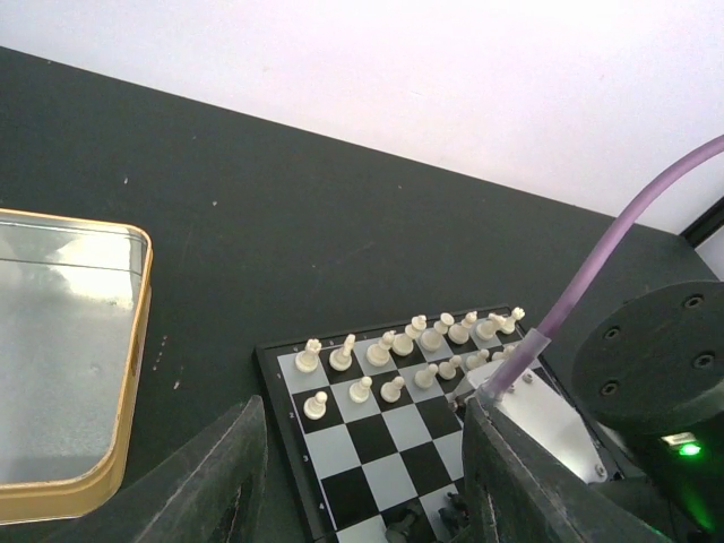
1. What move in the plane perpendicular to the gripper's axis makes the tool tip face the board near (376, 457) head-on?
right by 0.006m, down by 0.181m
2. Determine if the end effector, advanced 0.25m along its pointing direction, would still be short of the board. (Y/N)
N
